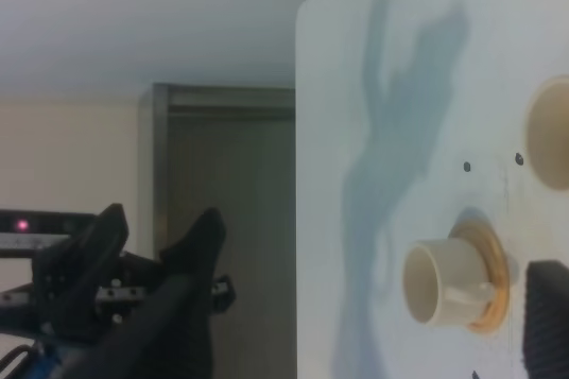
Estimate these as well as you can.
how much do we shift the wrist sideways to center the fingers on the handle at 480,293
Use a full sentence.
The lateral shift required before the jaws line up with the handle at 480,293 is 0.085 m right.
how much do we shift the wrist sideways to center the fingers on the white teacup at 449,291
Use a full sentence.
The lateral shift required before the jaws line up with the white teacup at 449,291 is 0.067 m right.
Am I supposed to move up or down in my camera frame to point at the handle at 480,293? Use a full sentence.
To aim directly at the handle at 480,293, the end effector must shift, in its own camera frame, down.
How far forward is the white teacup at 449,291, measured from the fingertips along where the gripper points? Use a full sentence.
Along the tool axis, the white teacup at 449,291 sits beyond the tool tip by 0.212 m.
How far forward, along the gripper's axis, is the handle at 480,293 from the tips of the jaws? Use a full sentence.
Counting only the direction the gripper points, the handle at 480,293 is ahead of the jaw tips by 0.213 m.
